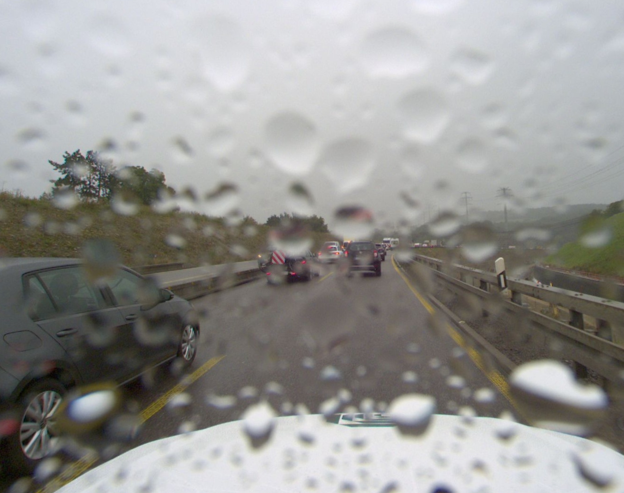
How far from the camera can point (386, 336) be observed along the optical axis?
747cm

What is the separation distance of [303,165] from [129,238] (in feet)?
102

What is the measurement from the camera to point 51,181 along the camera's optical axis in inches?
2846

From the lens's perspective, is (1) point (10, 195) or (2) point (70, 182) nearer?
(1) point (10, 195)

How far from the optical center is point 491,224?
6553 millimetres

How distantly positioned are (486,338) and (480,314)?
35 cm

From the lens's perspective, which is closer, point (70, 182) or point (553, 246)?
point (553, 246)

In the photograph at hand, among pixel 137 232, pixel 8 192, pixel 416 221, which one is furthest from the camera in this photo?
pixel 137 232

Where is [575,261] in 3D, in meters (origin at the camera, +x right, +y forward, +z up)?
(3.71, 6.07, -0.21)

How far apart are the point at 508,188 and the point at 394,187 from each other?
82.0ft

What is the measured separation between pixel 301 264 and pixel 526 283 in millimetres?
11656

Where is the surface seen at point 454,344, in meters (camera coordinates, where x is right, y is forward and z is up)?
(2.11, 6.54, -1.41)

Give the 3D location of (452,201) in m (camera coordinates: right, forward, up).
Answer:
(9.61, 30.18, 3.00)

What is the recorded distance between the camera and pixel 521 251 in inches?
250

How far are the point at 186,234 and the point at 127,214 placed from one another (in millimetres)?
7032

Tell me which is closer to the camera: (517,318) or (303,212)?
(517,318)

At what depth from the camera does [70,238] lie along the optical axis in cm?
3586

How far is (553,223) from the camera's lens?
5791 mm

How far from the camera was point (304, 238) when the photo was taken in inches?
688

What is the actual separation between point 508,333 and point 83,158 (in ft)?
265

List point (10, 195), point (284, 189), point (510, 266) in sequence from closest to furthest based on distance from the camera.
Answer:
1. point (510, 266)
2. point (284, 189)
3. point (10, 195)

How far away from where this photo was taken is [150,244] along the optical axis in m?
45.3

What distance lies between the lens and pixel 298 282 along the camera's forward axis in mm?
17475
